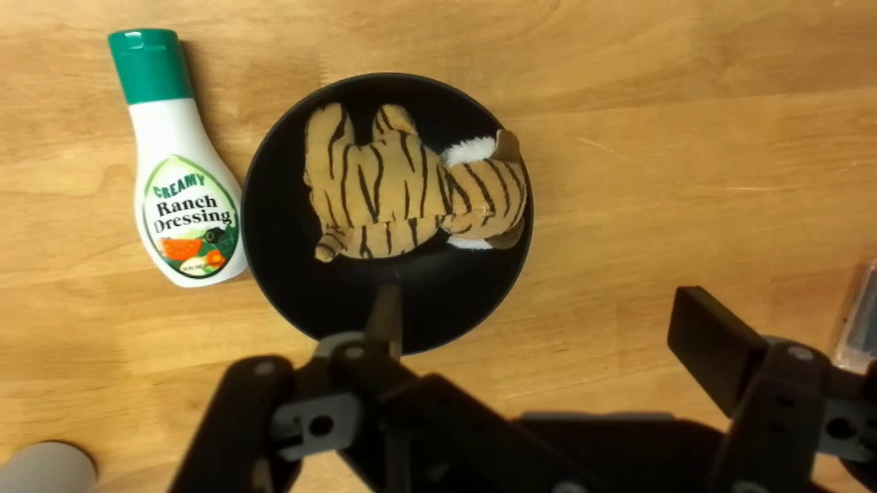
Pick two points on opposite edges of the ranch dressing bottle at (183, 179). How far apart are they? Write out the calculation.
Physical size ≈ 14.6 cm
Edges: (161, 29), (200, 287)
Apparent size = √((200 - 161)² + (287 - 29)²) = 261 px
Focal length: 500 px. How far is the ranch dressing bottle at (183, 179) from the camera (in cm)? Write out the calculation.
Distance = focal length · physical size / apparent size = 500 · 14.6 / 261 = 28.0 cm
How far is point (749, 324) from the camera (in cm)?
44.5
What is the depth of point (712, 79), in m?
0.375
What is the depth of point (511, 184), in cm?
27.0
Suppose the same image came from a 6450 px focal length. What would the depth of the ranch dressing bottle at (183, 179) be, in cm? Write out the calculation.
Distance = focal length · physical size / apparent size = 6450 · 14.6 / 261 = 360.8 cm
